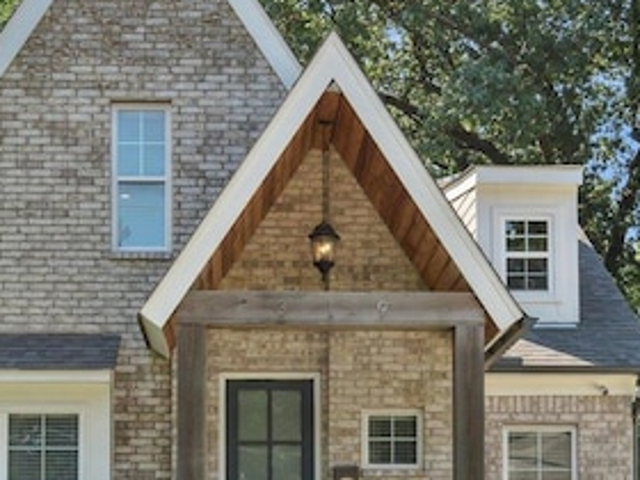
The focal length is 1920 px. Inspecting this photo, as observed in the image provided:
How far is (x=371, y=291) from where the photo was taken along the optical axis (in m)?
17.8

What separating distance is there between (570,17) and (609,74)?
240 centimetres

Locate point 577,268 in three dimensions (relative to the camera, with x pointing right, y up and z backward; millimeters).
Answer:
(2799, -311, -21029)

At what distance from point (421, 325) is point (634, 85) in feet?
62.7

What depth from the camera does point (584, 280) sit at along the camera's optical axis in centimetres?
2177

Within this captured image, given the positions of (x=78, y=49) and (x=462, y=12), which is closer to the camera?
(x=78, y=49)

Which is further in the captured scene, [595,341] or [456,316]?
[595,341]

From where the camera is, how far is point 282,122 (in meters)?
16.1

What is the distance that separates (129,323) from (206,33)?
289 cm

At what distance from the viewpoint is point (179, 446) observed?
15.8m

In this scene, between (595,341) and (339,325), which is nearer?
(339,325)

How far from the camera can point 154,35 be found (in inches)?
726

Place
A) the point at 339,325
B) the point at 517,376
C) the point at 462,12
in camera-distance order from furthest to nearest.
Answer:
the point at 462,12 > the point at 517,376 > the point at 339,325

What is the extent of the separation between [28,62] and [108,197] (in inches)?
59.3

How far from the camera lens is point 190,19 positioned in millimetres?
18478

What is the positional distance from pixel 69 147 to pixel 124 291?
148 cm

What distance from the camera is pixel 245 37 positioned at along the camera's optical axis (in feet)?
60.7

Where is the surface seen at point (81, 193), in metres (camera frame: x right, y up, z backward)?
(-2.29, 0.45, -18.30)

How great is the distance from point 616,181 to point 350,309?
21.4 m

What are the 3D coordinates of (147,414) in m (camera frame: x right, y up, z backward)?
(-1.63, -1.65, -18.05)

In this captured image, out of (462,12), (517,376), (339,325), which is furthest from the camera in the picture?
(462,12)

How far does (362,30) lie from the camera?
34735 millimetres

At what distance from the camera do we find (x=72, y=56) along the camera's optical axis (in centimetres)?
1836
